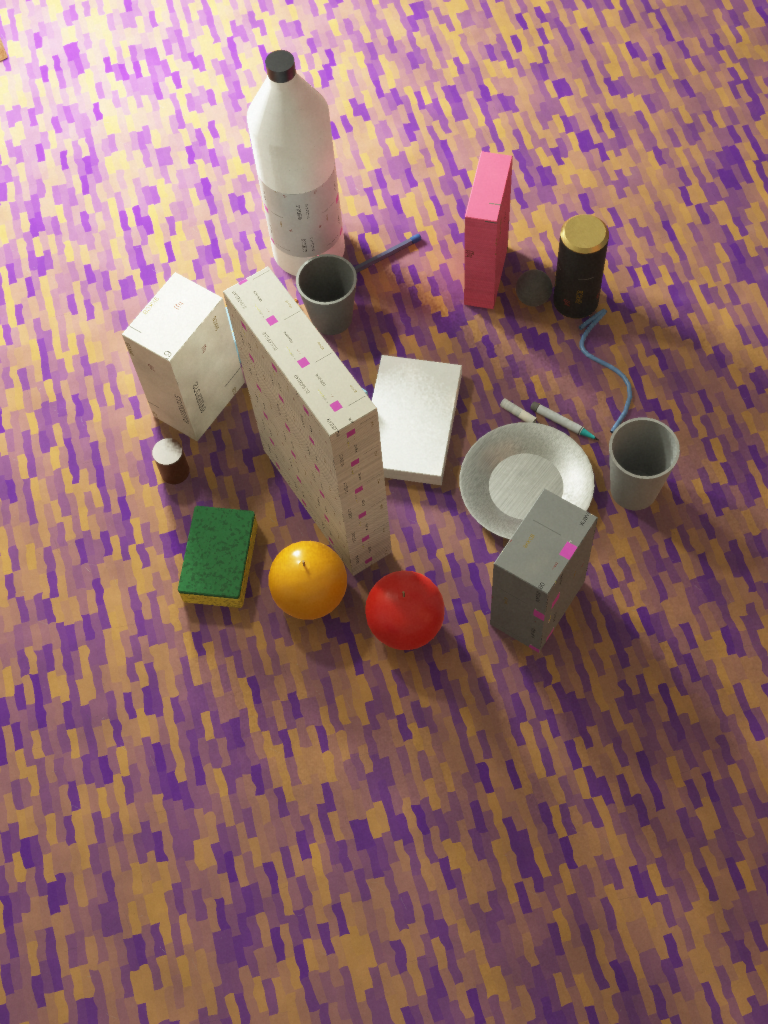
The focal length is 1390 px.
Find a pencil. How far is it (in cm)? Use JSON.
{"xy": [388, 253], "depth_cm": 167.5}
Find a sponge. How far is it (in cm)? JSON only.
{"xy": [218, 556], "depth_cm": 148.1}
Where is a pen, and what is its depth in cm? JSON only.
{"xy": [561, 420], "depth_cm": 156.0}
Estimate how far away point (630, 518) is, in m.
1.513
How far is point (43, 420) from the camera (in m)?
1.603
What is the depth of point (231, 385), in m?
1.586
